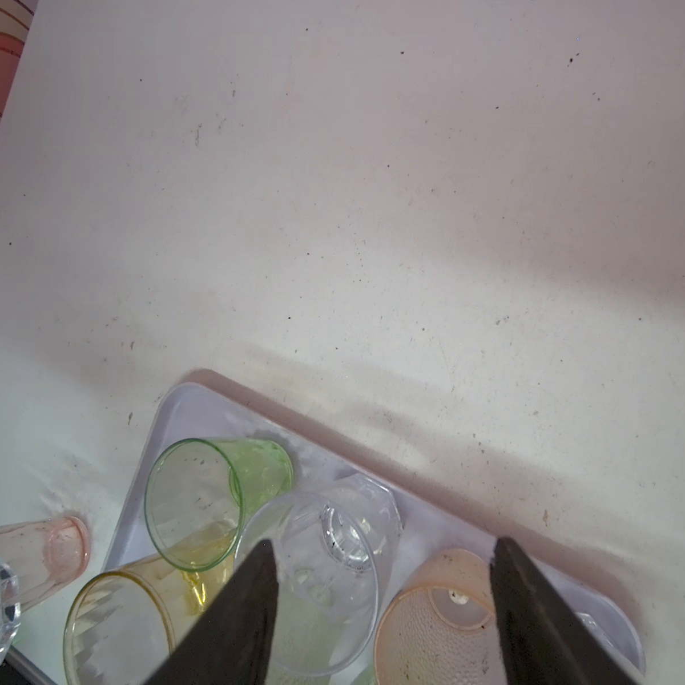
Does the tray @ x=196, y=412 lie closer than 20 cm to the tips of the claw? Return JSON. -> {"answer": false}
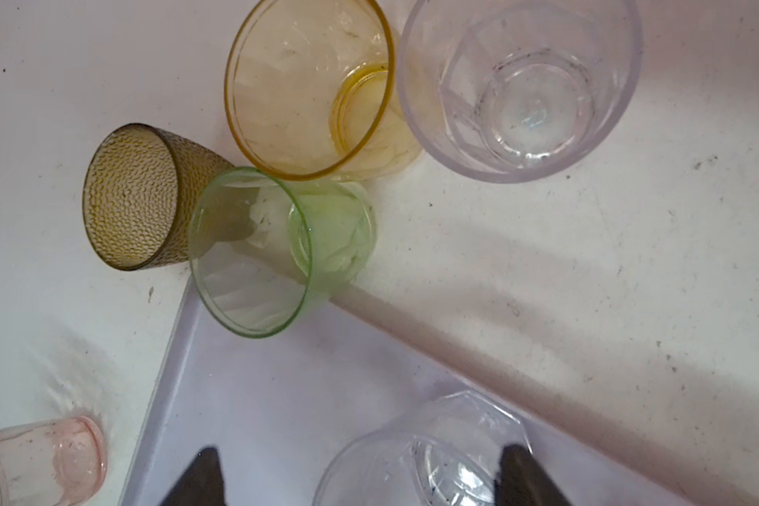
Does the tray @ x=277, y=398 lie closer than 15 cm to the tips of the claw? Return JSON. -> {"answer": false}
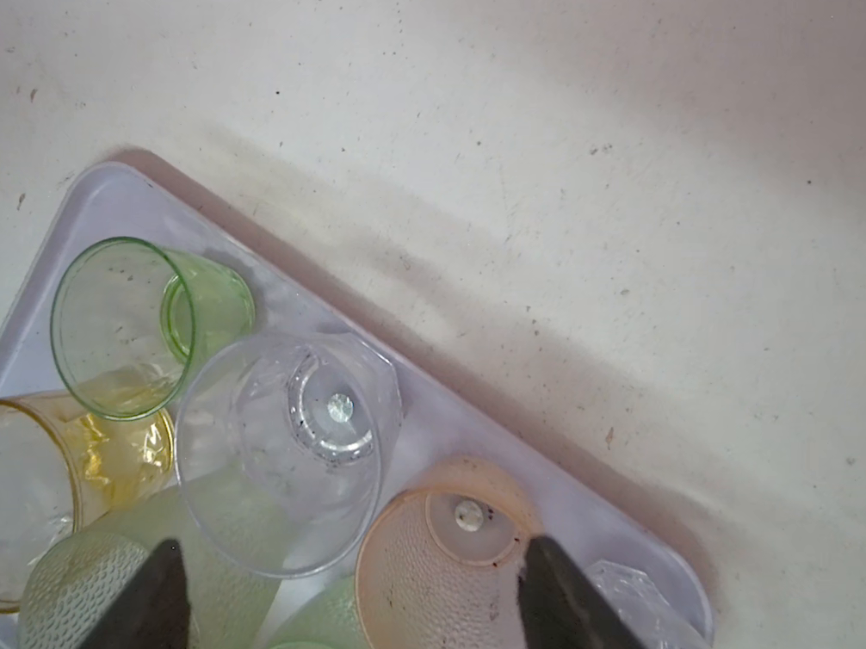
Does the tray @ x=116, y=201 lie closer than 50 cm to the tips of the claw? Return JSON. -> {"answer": true}
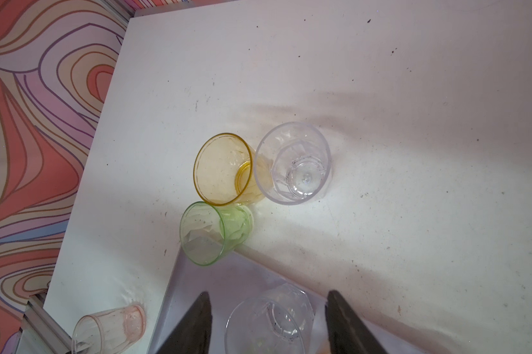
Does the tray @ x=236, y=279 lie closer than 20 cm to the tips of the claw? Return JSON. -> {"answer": false}
